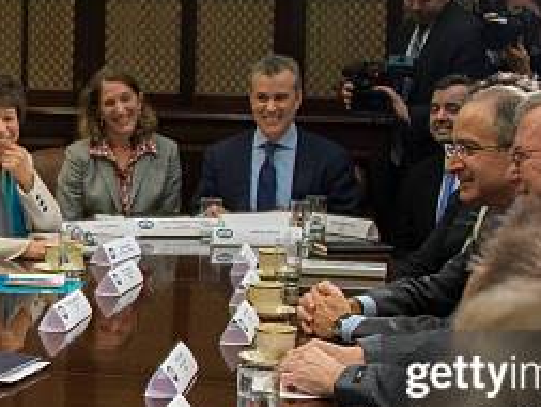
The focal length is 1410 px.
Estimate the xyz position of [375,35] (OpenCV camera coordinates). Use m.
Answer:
(0.50, -0.80, 6.76)

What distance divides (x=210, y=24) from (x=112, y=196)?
1.81 m

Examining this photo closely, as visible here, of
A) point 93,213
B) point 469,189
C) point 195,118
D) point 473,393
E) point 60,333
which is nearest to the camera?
point 473,393

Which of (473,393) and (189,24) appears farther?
(189,24)

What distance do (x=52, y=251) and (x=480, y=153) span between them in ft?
3.95

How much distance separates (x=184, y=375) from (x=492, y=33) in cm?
283

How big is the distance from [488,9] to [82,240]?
1.87 metres

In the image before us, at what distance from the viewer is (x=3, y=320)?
3.18 meters

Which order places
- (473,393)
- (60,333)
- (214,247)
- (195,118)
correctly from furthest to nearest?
(195,118), (214,247), (60,333), (473,393)

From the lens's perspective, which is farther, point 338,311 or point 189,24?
point 189,24

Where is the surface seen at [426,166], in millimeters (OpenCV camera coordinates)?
(574, -137, 5202)

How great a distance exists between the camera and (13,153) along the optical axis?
15.2 ft

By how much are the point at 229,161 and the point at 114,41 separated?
1777 millimetres

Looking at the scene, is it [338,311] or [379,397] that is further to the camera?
[338,311]

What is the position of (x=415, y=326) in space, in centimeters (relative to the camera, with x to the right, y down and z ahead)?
(32, 27, 308)

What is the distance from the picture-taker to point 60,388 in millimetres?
2512

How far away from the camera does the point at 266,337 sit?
2.69 metres

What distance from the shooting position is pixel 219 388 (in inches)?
101

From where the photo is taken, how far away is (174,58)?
275 inches

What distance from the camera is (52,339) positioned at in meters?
2.97

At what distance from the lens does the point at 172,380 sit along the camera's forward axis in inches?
98.3

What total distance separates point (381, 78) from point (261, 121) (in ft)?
1.95

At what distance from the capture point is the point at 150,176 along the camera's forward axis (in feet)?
17.8
